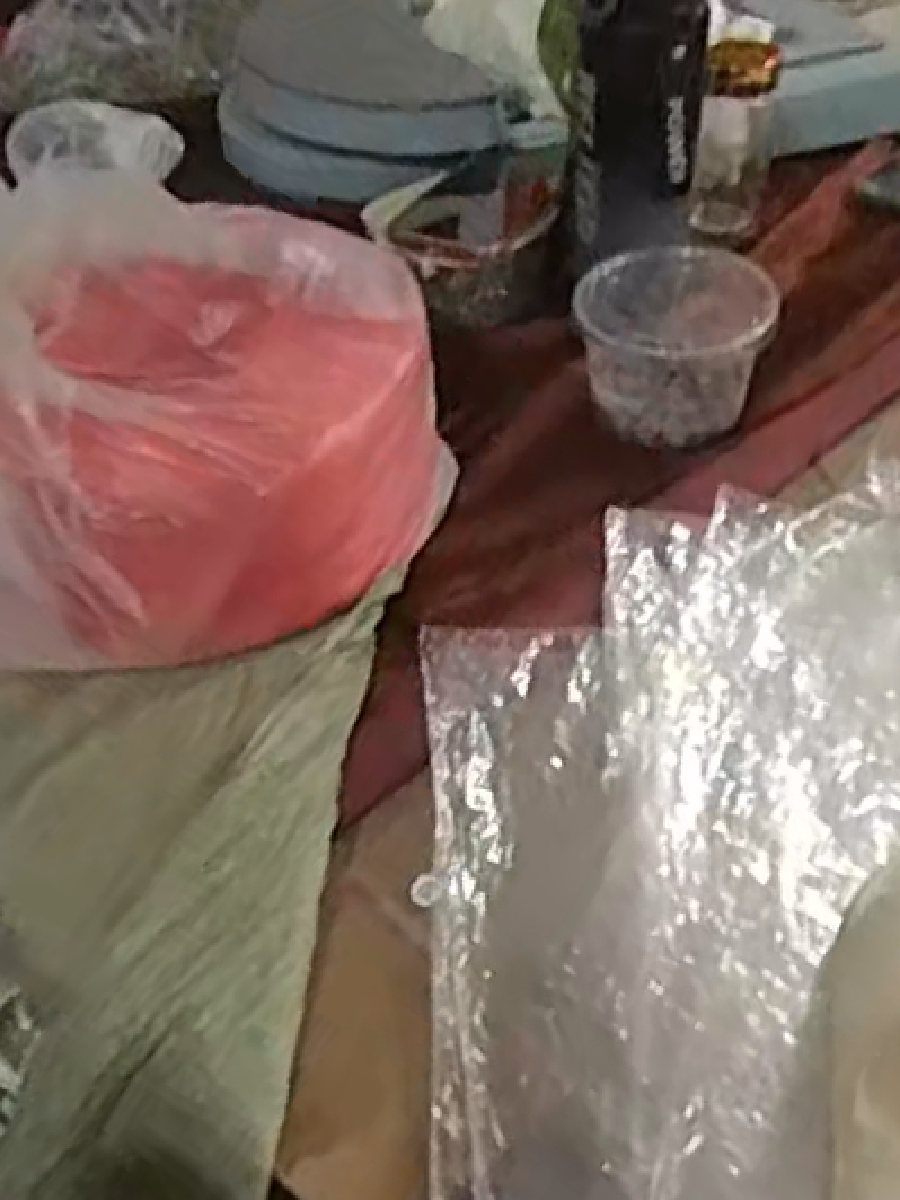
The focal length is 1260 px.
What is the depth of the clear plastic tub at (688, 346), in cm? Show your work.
Opposite edges: (571, 311), (780, 311)
True size ≈ 12.4 cm
Size in the image = 780 - 571 = 209 px
Distance = focal length * true size / size in the image = 1260 * 12.4 / 209 = 74.8 cm
